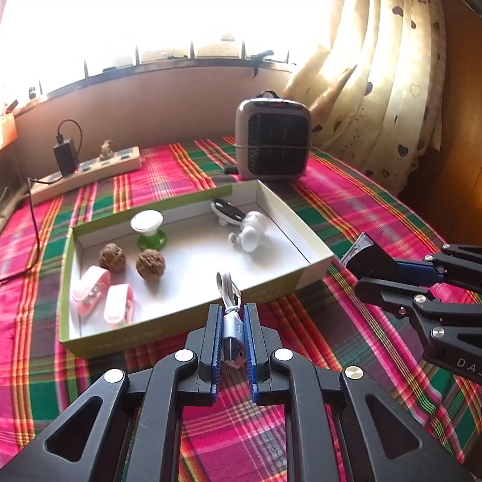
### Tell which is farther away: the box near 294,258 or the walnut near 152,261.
the box

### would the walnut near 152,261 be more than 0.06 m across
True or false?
false

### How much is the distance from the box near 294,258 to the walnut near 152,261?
~0.142 m

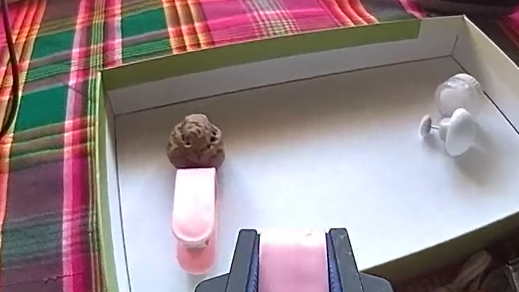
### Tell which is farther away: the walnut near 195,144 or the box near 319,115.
the box

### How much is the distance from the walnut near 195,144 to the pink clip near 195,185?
~0.023 m

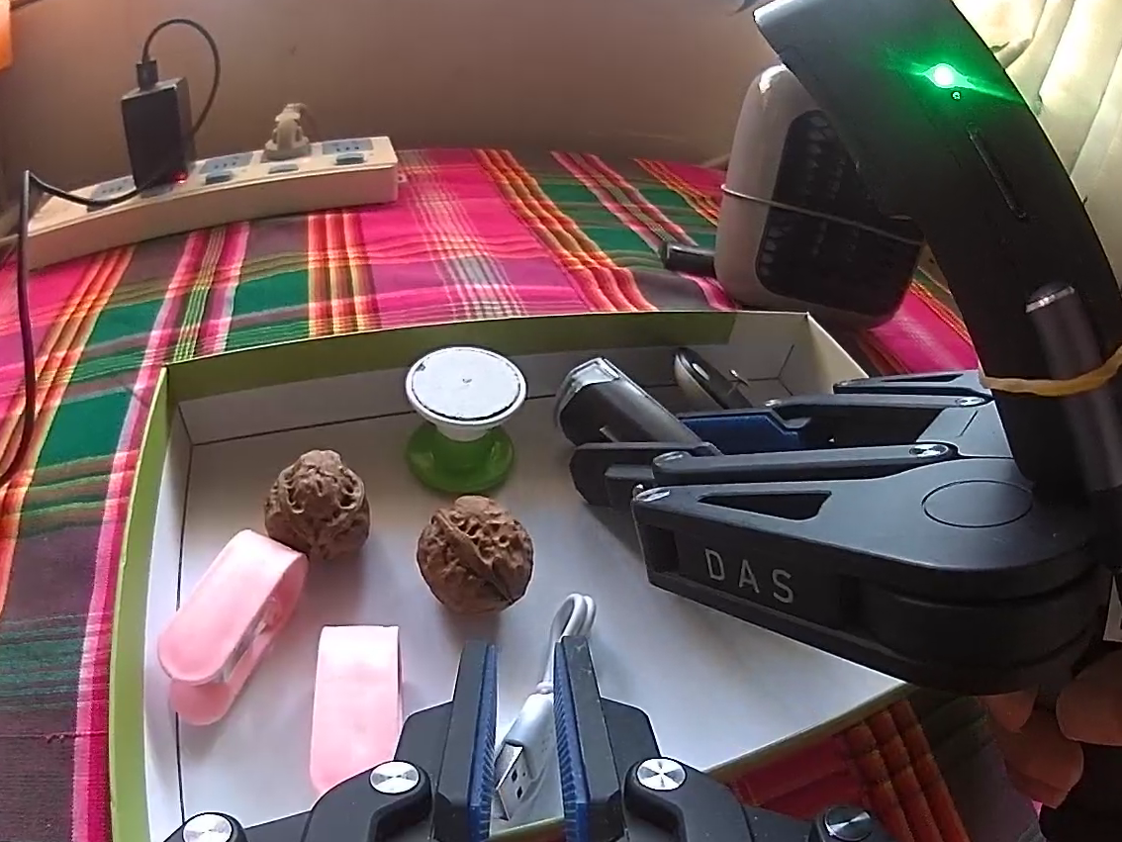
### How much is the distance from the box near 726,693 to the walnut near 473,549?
~0.077 m

